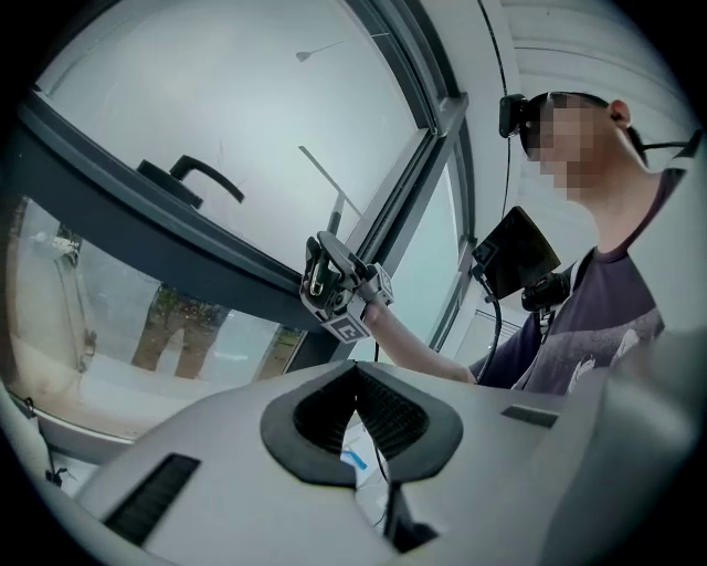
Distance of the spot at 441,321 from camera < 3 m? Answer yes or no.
Yes
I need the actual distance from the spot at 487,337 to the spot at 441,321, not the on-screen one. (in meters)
About 1.701 m
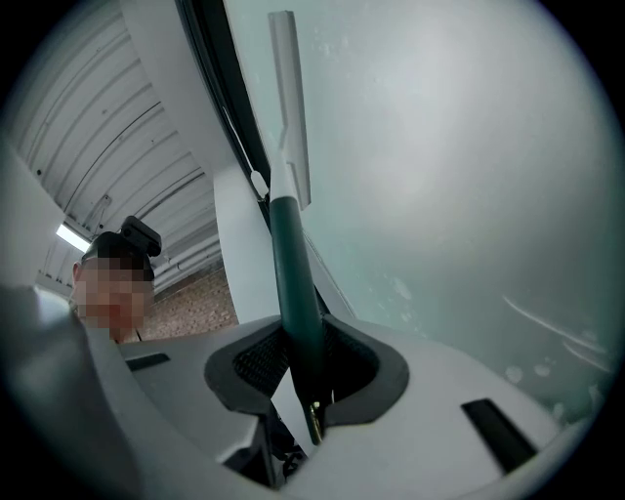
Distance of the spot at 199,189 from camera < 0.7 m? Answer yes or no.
No
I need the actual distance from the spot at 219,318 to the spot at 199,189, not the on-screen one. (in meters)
About 1.519 m
